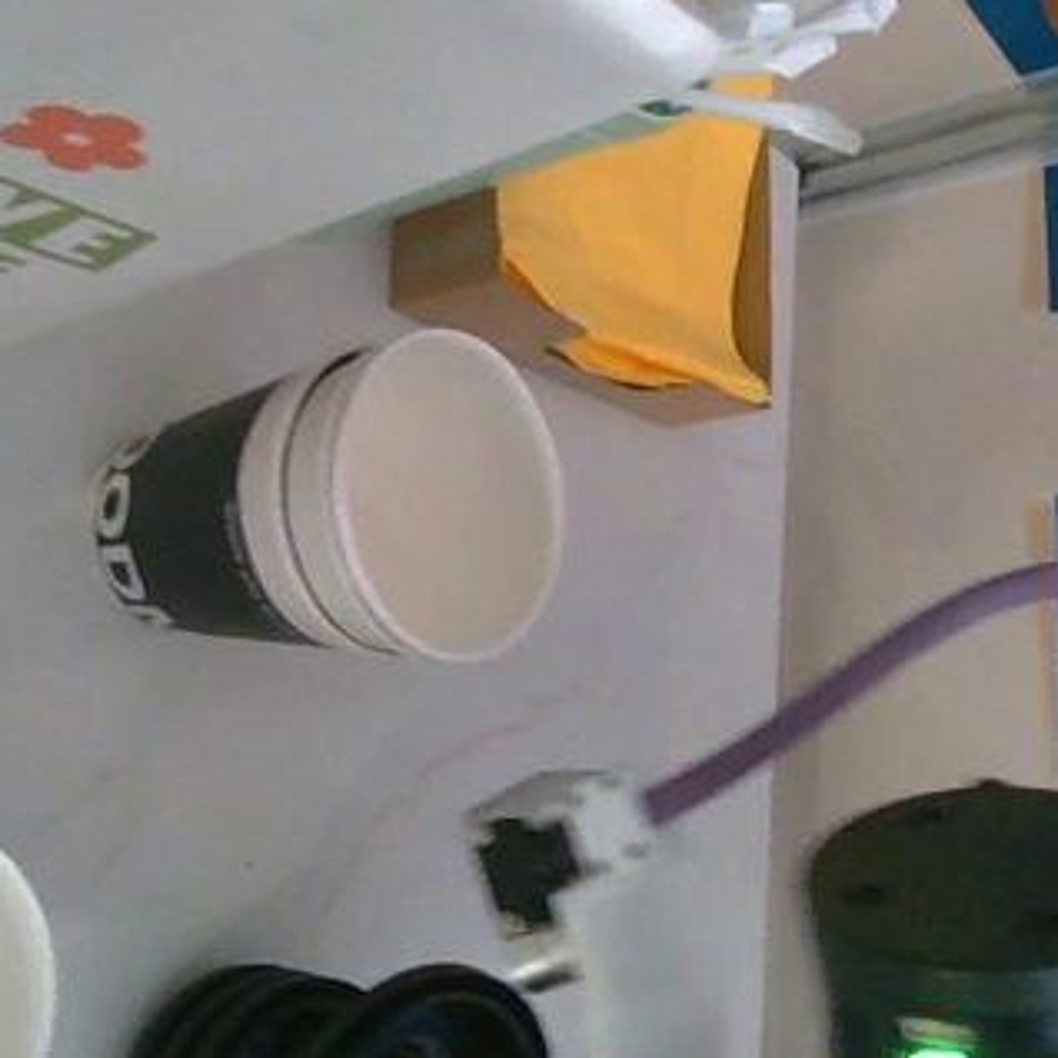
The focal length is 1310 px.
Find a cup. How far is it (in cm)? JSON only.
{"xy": [370, 507], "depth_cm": 32.1}
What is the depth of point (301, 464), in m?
0.323
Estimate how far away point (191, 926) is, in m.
0.417
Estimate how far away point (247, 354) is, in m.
0.470
